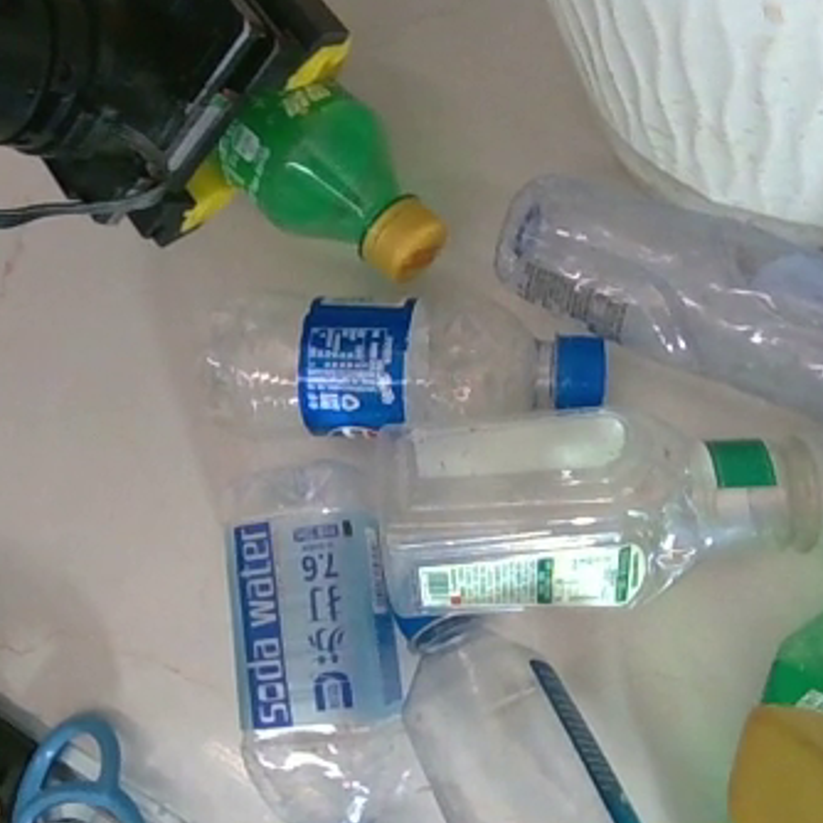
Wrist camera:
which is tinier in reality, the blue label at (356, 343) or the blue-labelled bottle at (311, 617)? the blue label
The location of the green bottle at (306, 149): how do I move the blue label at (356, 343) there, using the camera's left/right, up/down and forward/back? left by 1.8 centimeters, up by 7.4 centimeters and forward by 0.3 centimeters
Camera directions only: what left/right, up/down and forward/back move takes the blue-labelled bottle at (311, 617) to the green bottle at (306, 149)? left by 0.1 centimeters, up by 17.5 centimeters and forward by 1.6 centimeters
